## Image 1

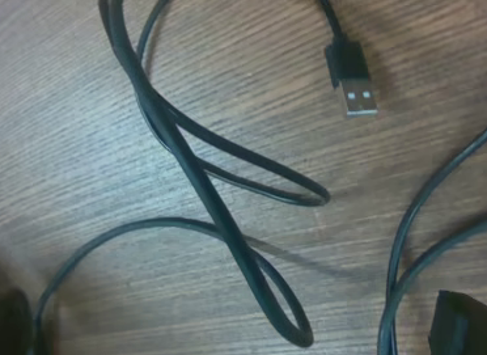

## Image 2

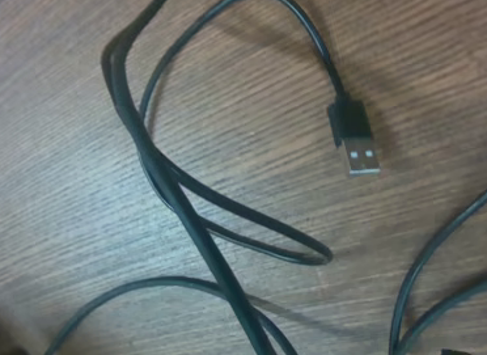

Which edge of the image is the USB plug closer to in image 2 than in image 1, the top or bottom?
Bottom.

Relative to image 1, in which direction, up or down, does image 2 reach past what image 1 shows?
Up.

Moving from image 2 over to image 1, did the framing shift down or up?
Down.

